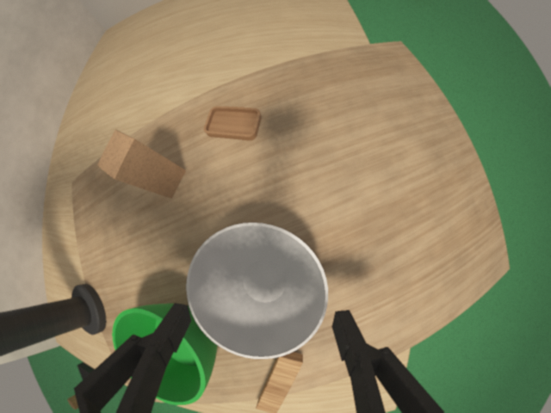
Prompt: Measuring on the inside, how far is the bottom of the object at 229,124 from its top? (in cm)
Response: 0.8cm

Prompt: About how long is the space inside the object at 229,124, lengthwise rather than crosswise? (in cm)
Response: 6.2cm

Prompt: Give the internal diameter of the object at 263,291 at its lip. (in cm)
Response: 11.8cm

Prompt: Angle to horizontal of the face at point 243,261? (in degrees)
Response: 36 degrees

